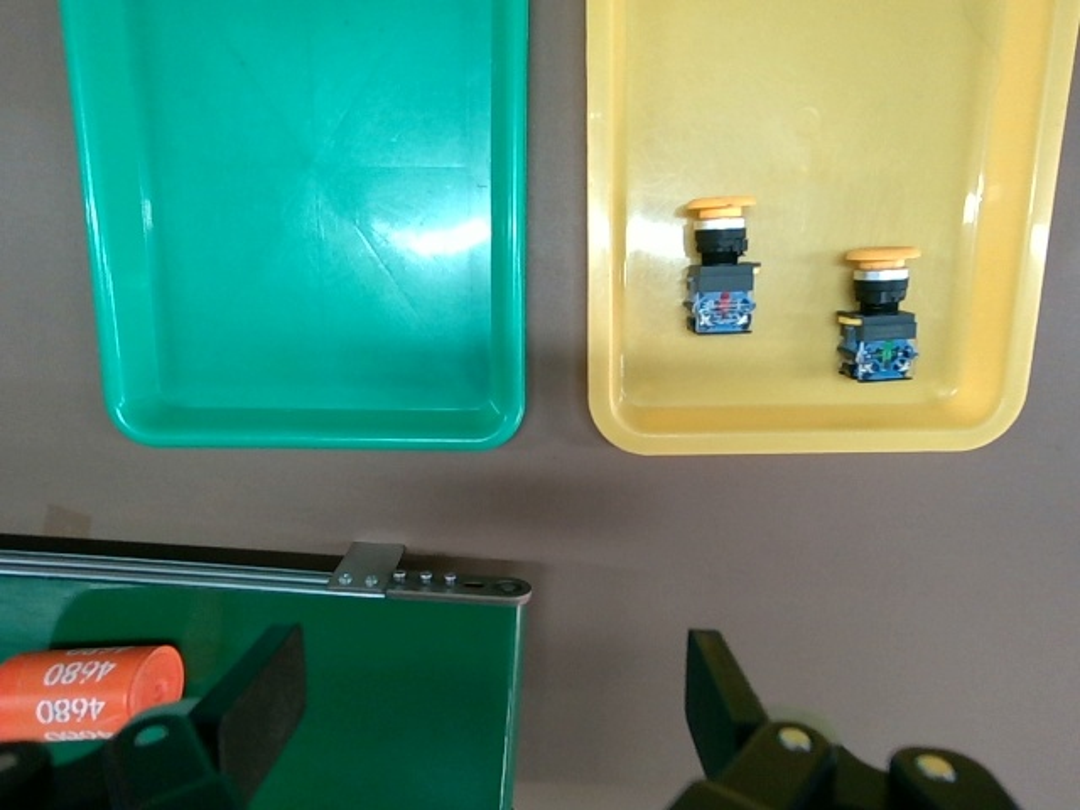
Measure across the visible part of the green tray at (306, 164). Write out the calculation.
Physical size ≈ 24.9 cm
Edge pixels: (88, 224), (523, 224)
Size in pixels = 523 − 88 = 435 px
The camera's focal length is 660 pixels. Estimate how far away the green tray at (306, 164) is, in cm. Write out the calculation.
Distance from the camera = focal length × physical size / size in pixels = 660 × 24.9 / 435 = 37.8 cm
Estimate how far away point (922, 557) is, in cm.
43.7
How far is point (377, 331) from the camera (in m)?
0.406
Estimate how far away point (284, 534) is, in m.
0.430
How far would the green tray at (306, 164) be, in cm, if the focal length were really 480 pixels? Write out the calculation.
Distance from the camera = focal length × physical size / size in pixels = 480 × 24.9 / 435 = 27.5 cm
